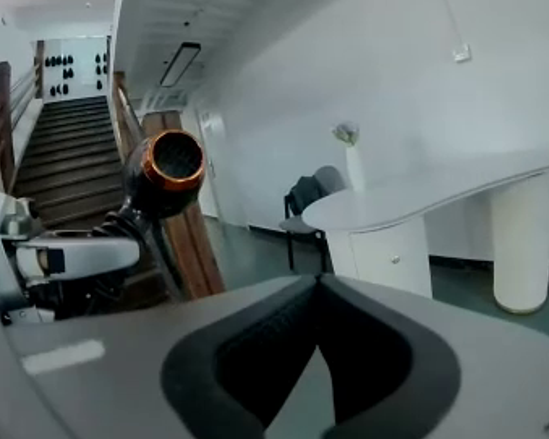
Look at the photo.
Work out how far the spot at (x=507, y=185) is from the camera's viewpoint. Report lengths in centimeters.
73.2 centimeters
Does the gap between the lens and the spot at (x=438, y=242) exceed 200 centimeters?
no
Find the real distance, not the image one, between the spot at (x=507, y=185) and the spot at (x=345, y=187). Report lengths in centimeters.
127.5 centimeters
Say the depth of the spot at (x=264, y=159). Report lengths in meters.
2.755 meters
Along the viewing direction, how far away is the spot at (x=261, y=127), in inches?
101.8 inches
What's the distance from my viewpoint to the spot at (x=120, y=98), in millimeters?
2302 millimeters
